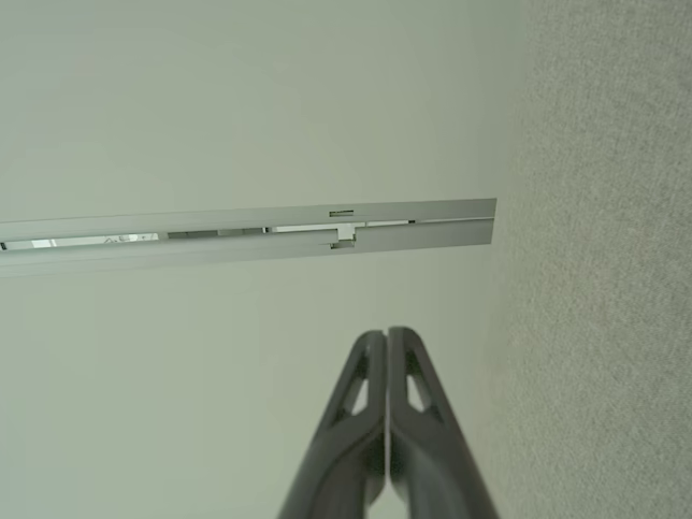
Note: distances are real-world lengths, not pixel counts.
Q: how far away is point (x=580, y=460) from point (x=135, y=63)
A rough figure will do.
A: Around 660 millimeters, point to point.
Q: Compared with point (x=279, y=343), is point (x=580, y=460) closer to the camera?
A: yes
Q: whether point (x=8, y=320) is farther from the viewer than point (x=14, y=87)
A: yes
Q: Give the 3D distance separating the rail near (x=112, y=241) and point (x=14, y=87). A rough figure will do.
A: I'd say 225 millimeters.
Q: What's the straight distance from point (x=279, y=343) over to point (x=224, y=408)? A rough figure will do.
A: Best guess: 172 millimeters.
Q: What's the depth of point (x=135, y=63) in this frame? A rough figure will do.
A: Around 679 millimeters.
Q: Point (x=544, y=53) and point (x=8, y=320): distance? A rough figure will do.
A: Somewhere around 846 millimeters.
Q: does point (x=224, y=408) sit closer to the lens than point (x=544, y=53) does
A: no
